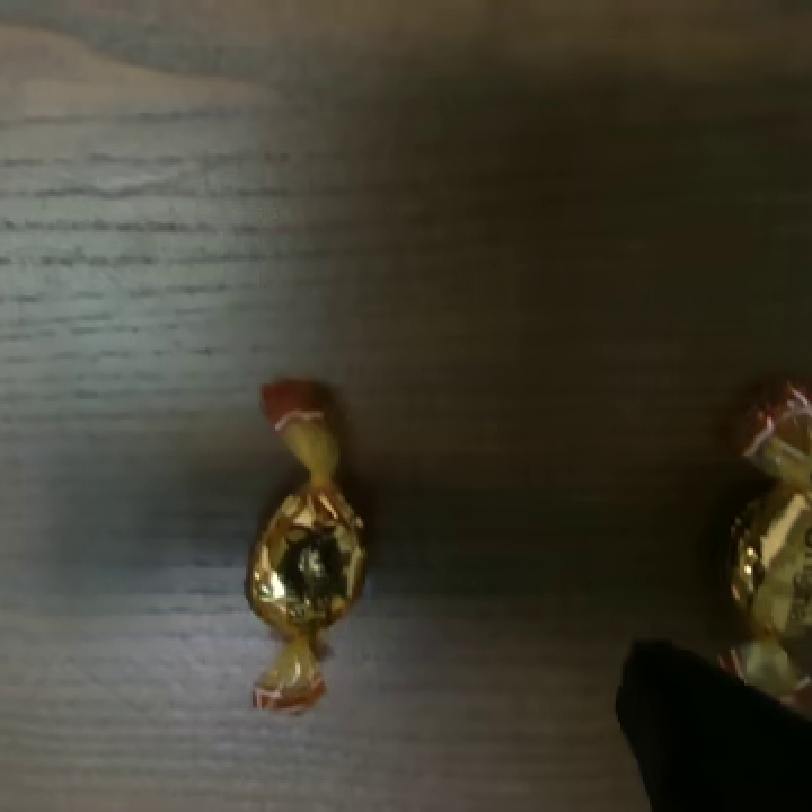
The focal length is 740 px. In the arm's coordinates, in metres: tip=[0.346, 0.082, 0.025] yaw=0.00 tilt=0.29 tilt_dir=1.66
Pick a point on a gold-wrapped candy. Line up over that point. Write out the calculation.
Gold-wrapped candy: pixel (307, 553)
Spot straight below the gripper: (315, 562)
Offset right in the picture ~ -0.001 m
Offset up in the picture ~ 0.001 m
Picture right, in the arm's axes = (cos(yaw), sin(yaw)) = (cos(0.00), sin(0.00)) = (1.000, 0.000)
Picture up, in the arm's axes = (-sin(yaw), cos(yaw)) = (0.000, 1.000)
Move = offset right * picture right + offset up * picture up = -0.001 * (1.000, 0.000) + 0.001 * (0.000, 1.000) = (-0.001, 0.001) m
Target = tip + move = (0.346, 0.082) + (-0.001, 0.001) = (0.345, 0.083) m
Length of the move = sqrt((-0.001)**2 + 0.001**2) = 0.001 m
Lined up before moving (within 0.02 m)? 0.001 < 0.02, so yes
